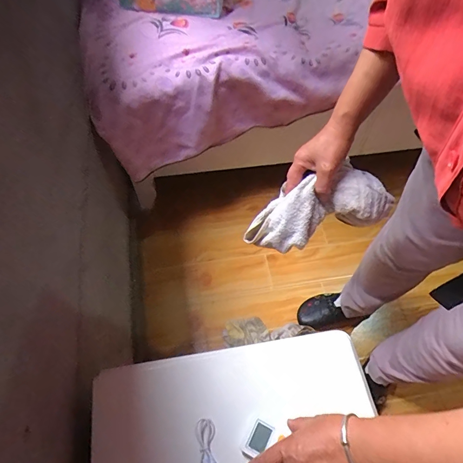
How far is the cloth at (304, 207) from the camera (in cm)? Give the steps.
Opposite edges: (243, 239), (381, 182)
Real size: about 23.2 cm
Apparent size = sqrt((381 - 243)^2 + (239 - 182)^2) = 149 px
Focal length: about 350 px
Depth = focal length * real size / apparent size = 350 * 23.2 / 149 = 54.5 cm
